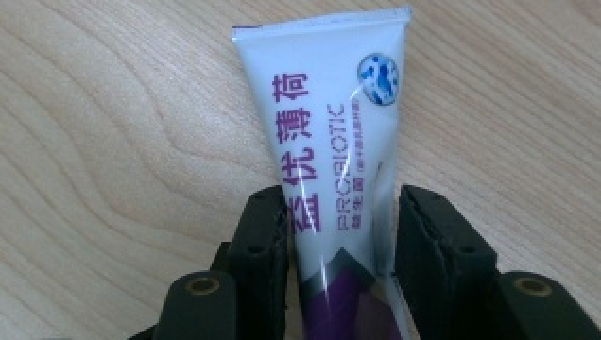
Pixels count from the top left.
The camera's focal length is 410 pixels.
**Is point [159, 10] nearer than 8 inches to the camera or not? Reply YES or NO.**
YES.

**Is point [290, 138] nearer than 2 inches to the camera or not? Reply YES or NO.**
NO.

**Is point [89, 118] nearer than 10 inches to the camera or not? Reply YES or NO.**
YES.

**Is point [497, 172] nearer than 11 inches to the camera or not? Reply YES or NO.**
YES.

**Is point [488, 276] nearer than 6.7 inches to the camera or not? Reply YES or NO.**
YES.

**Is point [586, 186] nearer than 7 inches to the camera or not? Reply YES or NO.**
YES.

